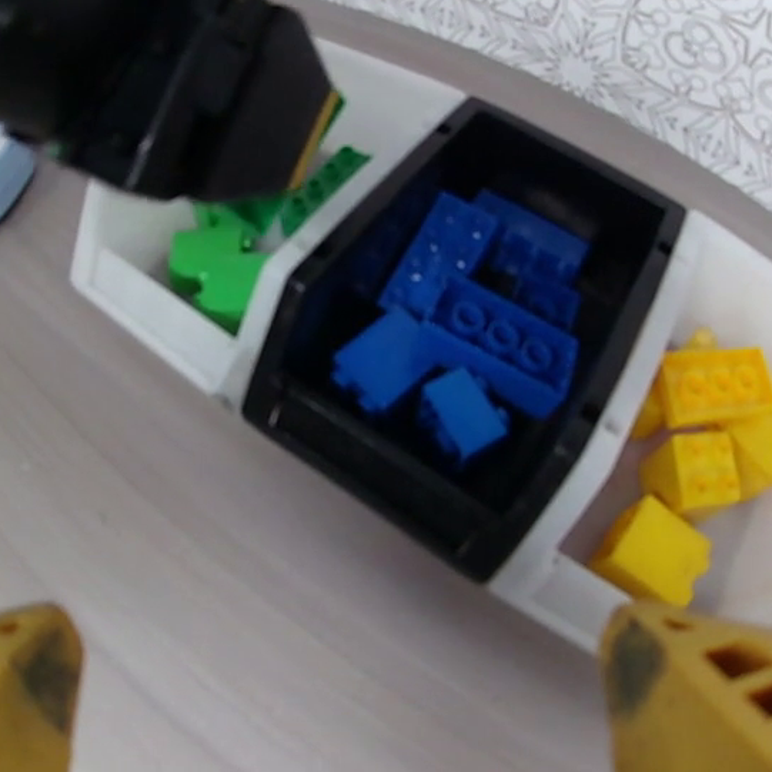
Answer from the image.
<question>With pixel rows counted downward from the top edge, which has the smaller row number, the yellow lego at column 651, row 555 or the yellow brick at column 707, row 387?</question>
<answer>the yellow brick</answer>
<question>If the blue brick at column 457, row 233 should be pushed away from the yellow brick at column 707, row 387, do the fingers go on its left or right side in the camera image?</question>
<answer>right</answer>
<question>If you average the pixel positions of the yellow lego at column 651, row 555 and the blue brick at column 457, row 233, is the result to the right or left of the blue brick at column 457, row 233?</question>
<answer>right</answer>
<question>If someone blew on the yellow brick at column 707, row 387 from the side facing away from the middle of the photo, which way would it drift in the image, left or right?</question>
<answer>left</answer>
